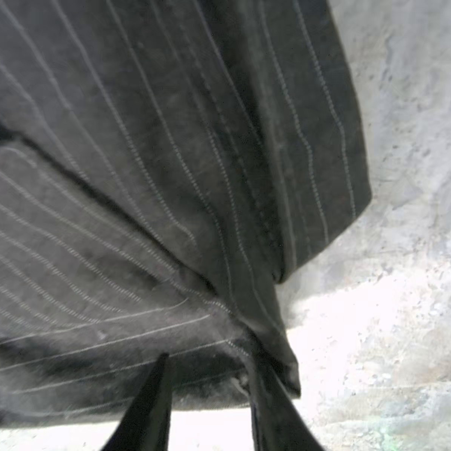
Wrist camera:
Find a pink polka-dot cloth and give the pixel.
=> No pink polka-dot cloth in view.
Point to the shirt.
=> (x=93, y=176)
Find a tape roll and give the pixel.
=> No tape roll in view.
